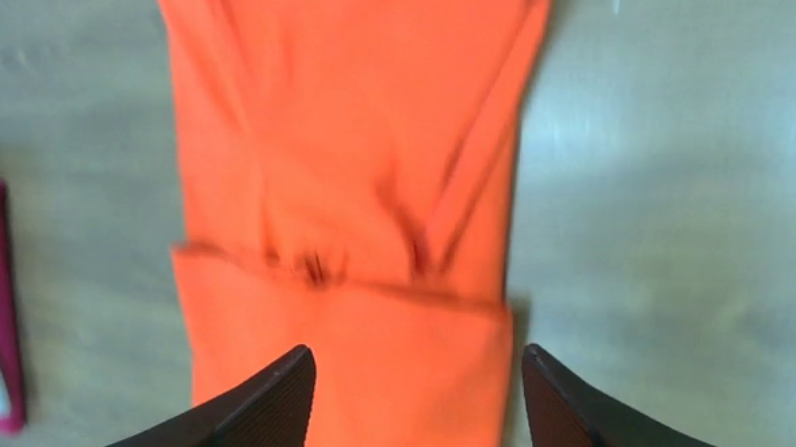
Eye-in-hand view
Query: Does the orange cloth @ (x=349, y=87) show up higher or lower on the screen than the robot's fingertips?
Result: higher
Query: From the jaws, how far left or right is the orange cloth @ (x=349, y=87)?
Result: left by 3.5 cm
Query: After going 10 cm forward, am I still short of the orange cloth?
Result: yep
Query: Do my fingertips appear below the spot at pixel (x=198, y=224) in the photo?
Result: yep
